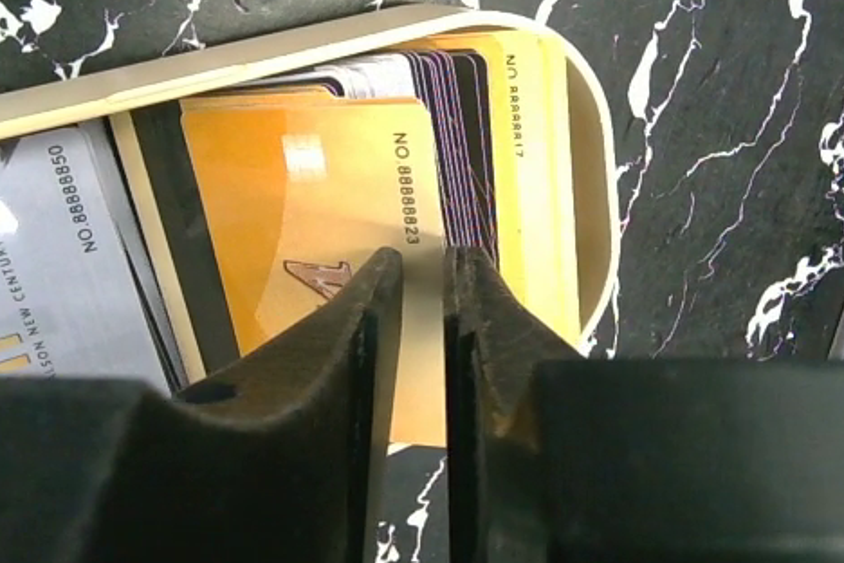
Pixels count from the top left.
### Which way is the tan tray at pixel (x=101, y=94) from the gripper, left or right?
Left

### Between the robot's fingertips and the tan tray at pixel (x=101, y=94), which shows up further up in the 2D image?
The tan tray at pixel (x=101, y=94)

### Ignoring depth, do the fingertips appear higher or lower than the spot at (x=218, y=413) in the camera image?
Higher

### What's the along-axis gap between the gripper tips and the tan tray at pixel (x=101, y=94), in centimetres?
1.8 centimetres

